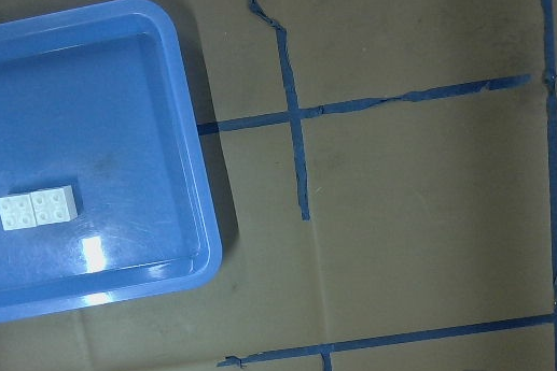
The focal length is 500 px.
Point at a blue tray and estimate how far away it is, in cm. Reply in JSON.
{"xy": [68, 97], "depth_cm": 47.3}
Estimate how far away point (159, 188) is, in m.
0.489
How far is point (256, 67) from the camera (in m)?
0.463
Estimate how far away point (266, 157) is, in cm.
48.0
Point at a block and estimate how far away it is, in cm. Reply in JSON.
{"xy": [54, 203], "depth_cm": 47.3}
